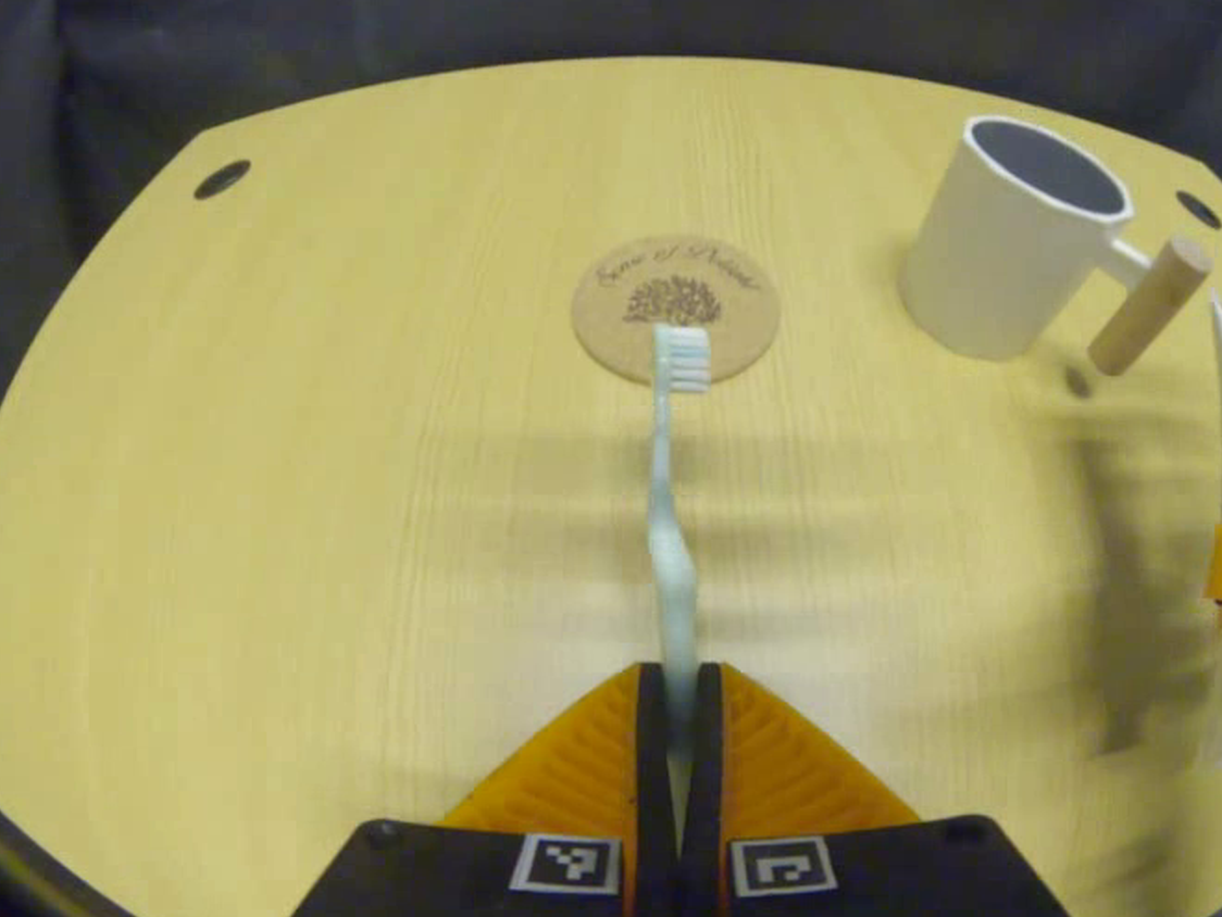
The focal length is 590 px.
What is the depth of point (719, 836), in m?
0.069
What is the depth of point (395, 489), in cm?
20.1
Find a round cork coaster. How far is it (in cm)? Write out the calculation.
Location: (676, 306)
Edge pixels: (572, 313), (777, 303)
Apparent span = √((777 − 572)² + (313 − 303)²) = 205 px
True span ≈ 8.9 cm
Depth = focal length × true span / apparent span = 590 × 8.9 / 205 = 25.6 cm
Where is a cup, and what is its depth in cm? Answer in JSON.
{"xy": [1006, 239], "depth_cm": 18.9}
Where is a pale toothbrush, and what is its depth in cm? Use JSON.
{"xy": [674, 595], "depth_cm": 13.3}
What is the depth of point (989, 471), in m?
0.212
